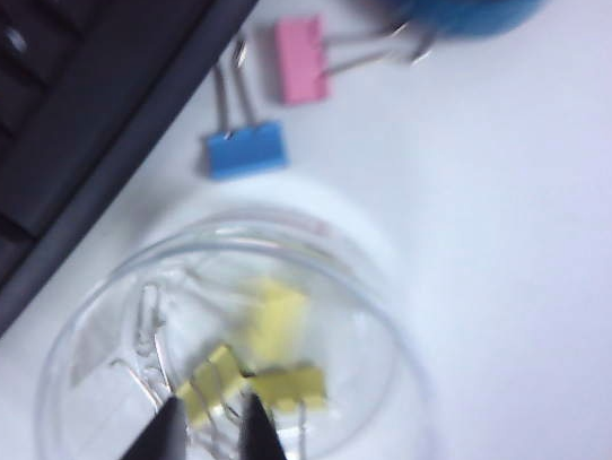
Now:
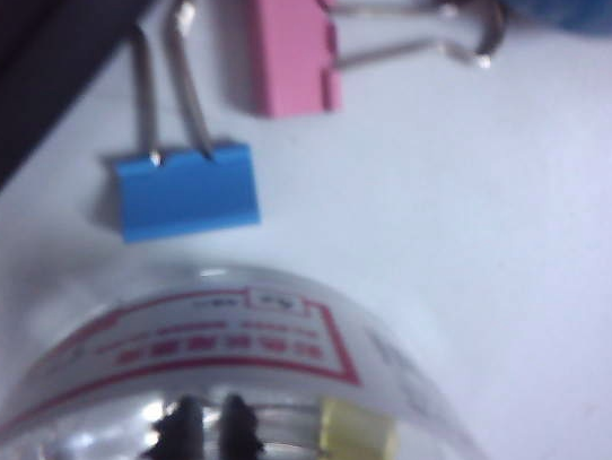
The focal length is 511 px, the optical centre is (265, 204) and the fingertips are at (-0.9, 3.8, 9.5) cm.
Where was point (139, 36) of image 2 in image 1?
[219, 69]
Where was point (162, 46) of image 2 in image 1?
[230, 73]
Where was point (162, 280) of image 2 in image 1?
[233, 201]
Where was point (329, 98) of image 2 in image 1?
[321, 91]
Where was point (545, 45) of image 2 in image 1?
[456, 49]
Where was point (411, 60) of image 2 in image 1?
[372, 64]
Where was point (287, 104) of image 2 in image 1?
[297, 96]
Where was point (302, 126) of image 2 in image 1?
[308, 110]
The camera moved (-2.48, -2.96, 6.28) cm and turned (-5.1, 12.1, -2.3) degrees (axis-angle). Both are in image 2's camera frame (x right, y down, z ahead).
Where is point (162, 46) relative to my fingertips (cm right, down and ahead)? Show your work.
Same point in image 1: (230, 73)
Lens distortion: small
With the camera's turn undone = (230, 73) rotated by (5.1, -12.1, 2.3) degrees = (122, 13)
Shift in x = 122 - 162 = -40 px
Pixels from centre = 122 - 265 = -143 px
Depth = (focal length · move right - pixels from centre · move ahead) / shift = (511 · (-2.48) - (-143) · 6.28) / (-40) = (-1267.28 - (-898.04)) / (-40) = -369.24 / (-40) = 9.2 cm
Right of the camera = (x - centre x) · depth / focal length = (162 - 265) · 9.2 / 511 = -1.9 cm
Down from the camera = (y - centre y) · depth / focal length = (46 - 204) · 9.2 / 511 = -2.8 cm
Offset = (right, down, depth) - fingertips = (-1.9, -2.8, 9.2) - (-0.9, 3.8, 9.5) = (-1.0, -6.6, -0.3) cm
Between the fingers? no
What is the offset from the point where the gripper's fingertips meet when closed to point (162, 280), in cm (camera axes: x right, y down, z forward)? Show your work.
Same point in image 1: (233, 201)
Lens distortion: small
With the camera's turn undone = (233, 201) rotated by (5.1, -12.1, 2.3) degrees = (122, 151)
Shift in y = 151 - 280 = -129 px
Pixels from centre = 151 - 204 = -53 px
Depth = (focal length · move down - pixels from centre · move ahead) / shift = (511 · (-2.96) - (-53) · 6.28) / (-129) = (-1512.56 - (-332.84)) / (-129) = -1179.72 / (-129) = 9.1 cm
Right of the camera = (x - centre x) · depth / focal length = (162 - 265) · 9.1 / 511 = -1.8 cm
Down from the camera = (y - centre y) · depth / focal length = (280 - 204) · 9.1 / 511 = 1.4 cm
Offset = (right, down, depth) - fingertips = (-1.8, 1.4, 9.1) - (-0.9, 3.8, 9.5) = (-0.9, -2.4, -0.4) cm
Between the fingers? no
